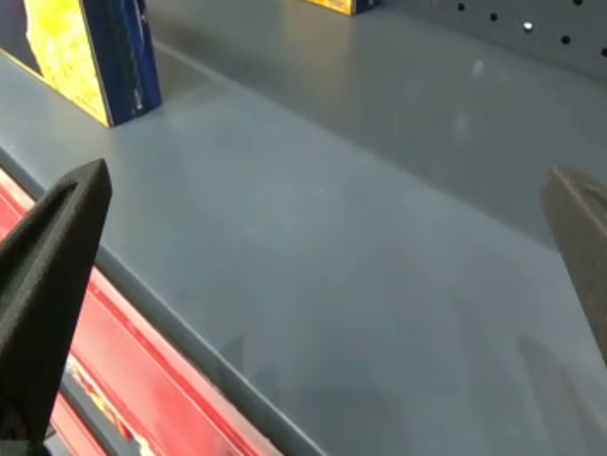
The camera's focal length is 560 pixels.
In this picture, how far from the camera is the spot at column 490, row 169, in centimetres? Close to 26.3 centimetres.
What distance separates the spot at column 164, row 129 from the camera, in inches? 11.3 inches, roughly.
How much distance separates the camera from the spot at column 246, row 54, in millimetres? It's roughly 348 millimetres from the lens.
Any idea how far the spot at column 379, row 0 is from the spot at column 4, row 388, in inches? approx 16.2 inches
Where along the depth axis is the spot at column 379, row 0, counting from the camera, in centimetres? I'd estimate 42.3 centimetres.
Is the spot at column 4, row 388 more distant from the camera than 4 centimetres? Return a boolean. True
